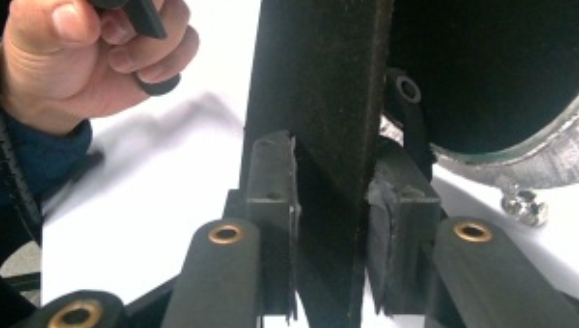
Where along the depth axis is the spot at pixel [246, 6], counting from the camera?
Around 33.0 cm
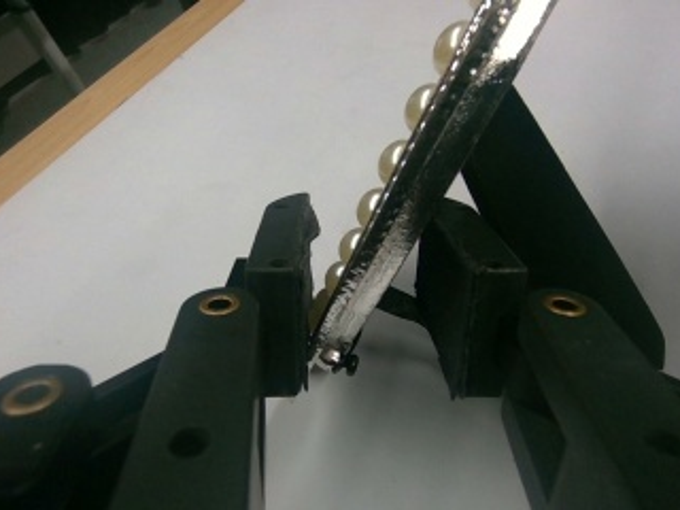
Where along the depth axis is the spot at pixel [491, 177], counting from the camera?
Around 10.7 cm
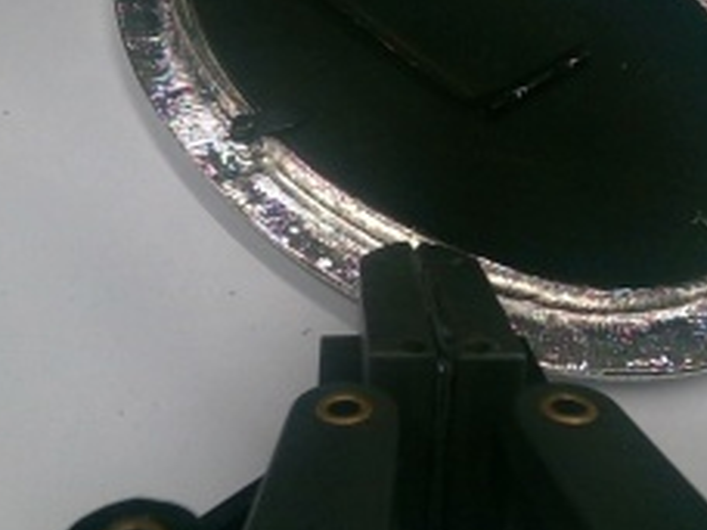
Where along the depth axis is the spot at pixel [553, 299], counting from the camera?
Around 9.9 cm
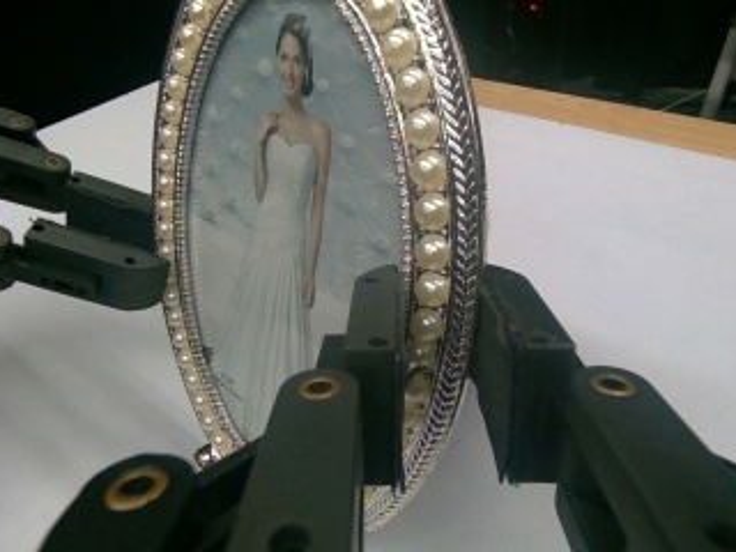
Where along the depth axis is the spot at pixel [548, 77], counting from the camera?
Around 170.0 cm
